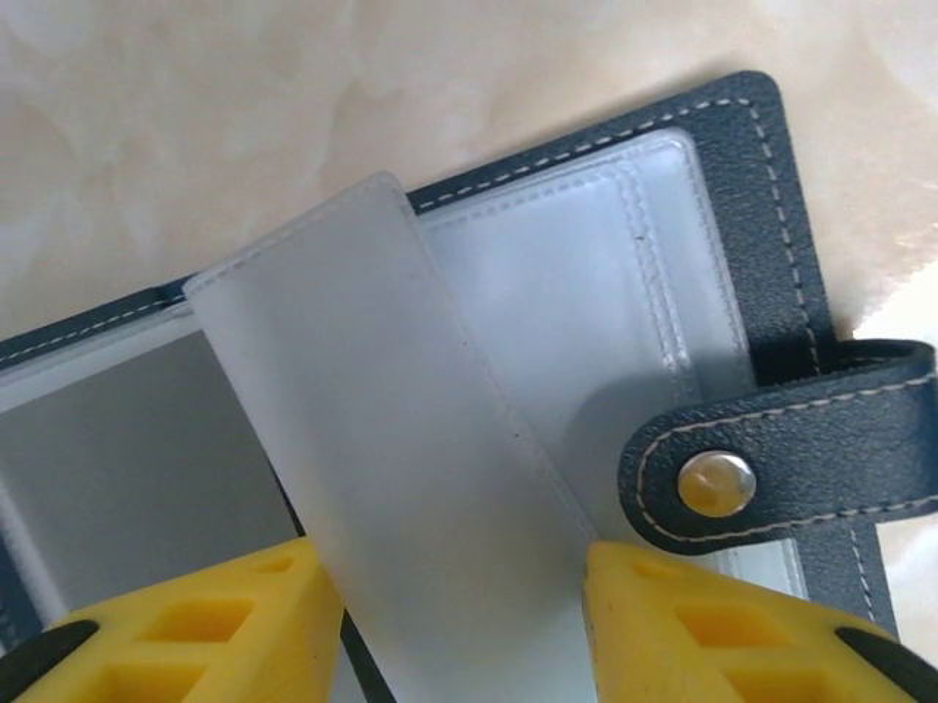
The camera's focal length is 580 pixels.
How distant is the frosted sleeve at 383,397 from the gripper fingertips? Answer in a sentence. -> Distance from the claw tips to the frosted sleeve at 383,397 is estimated at 0.03 metres.
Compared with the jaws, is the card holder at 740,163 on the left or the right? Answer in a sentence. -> The card holder at 740,163 lies to the gripper's right.
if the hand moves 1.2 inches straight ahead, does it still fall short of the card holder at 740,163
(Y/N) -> N.
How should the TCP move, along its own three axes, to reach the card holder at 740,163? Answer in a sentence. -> Measured from the fingertips in the tool frame, the card holder at 740,163 lies 0.04 metres to the right, 0.06 metres up and 0.01 metres forward.
